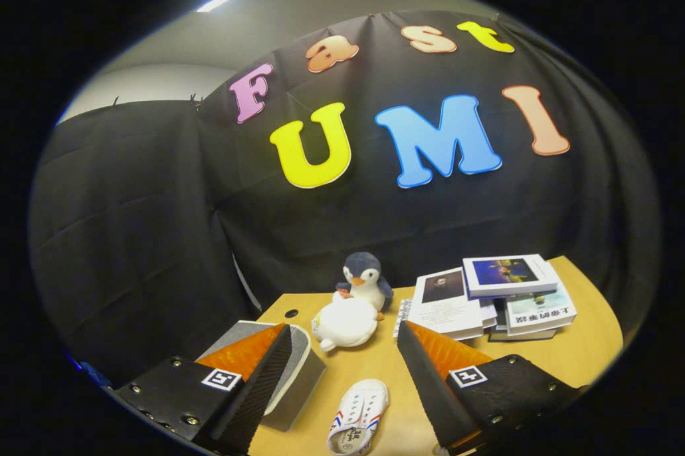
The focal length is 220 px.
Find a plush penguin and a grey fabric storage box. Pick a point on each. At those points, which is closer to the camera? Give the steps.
Plush penguin: pixel (367, 285), depth ≈ 57.1 cm
Grey fabric storage box: pixel (301, 366), depth ≈ 36.6 cm
Comparison: 36.6 < 57.1
Closer to the camera: grey fabric storage box
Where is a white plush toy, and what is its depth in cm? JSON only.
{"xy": [346, 318], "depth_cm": 49.3}
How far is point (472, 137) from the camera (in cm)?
49.6
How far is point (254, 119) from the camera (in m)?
0.782
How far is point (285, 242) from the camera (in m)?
0.942
